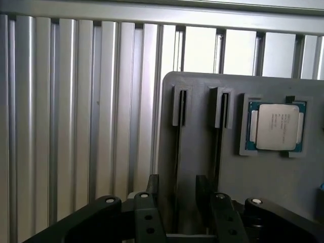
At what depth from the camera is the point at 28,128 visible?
19.6 centimetres

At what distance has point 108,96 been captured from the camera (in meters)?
0.195

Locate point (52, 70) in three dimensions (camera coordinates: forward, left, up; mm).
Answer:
(193, 106, 52)

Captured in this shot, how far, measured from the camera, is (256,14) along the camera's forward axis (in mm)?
197

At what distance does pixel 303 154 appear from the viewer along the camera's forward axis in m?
0.186

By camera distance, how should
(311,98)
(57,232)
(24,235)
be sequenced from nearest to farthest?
1. (57,232)
2. (311,98)
3. (24,235)

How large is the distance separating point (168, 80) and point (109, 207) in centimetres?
12.9

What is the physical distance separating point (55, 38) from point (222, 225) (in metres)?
0.210

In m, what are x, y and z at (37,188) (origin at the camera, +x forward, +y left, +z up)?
(0.199, 0.126, -0.066)

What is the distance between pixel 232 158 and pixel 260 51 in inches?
4.30

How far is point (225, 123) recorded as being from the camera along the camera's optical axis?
6.71 inches

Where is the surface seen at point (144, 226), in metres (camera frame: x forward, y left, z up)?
(0.077, 0.007, -0.040)

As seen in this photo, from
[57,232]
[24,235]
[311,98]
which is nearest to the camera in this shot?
[57,232]

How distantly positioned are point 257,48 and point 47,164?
24.0 centimetres

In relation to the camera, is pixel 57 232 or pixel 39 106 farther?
pixel 39 106

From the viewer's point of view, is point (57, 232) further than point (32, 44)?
No

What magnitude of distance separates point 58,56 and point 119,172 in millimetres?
128

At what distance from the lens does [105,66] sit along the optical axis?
0.193m

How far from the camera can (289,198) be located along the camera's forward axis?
0.200 meters

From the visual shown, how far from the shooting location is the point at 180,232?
0.200 m

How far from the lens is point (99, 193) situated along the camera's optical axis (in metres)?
0.201

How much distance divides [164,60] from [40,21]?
0.406 ft
